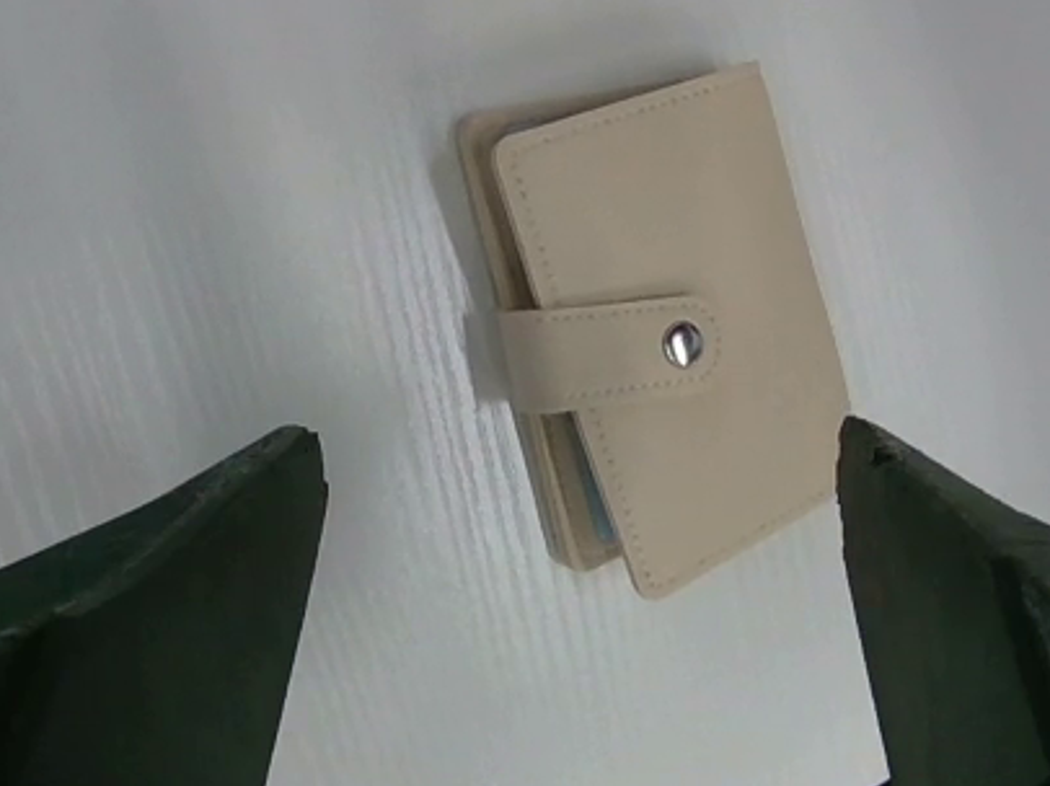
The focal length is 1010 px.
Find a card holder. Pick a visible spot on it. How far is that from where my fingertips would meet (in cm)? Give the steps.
Where the fingertips would meet: pixel (575, 450), depth ≈ 14.9 cm
Card holder: pixel (678, 402), depth ≈ 22.5 cm
Forward = object depth - fingertip depth = 22.5 - 14.9 = 7.6 cm
Right of the fingertips ≈ 2.3 cm
Down from the fingertips ≈ -0.1 cm
Straight-line distance = √(forward² + right² + down²) = √(7.6² + 2.3² + (-0.1)²) = 7.9 cm
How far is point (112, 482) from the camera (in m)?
0.186
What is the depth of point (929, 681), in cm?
10.8
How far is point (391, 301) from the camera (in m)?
0.210
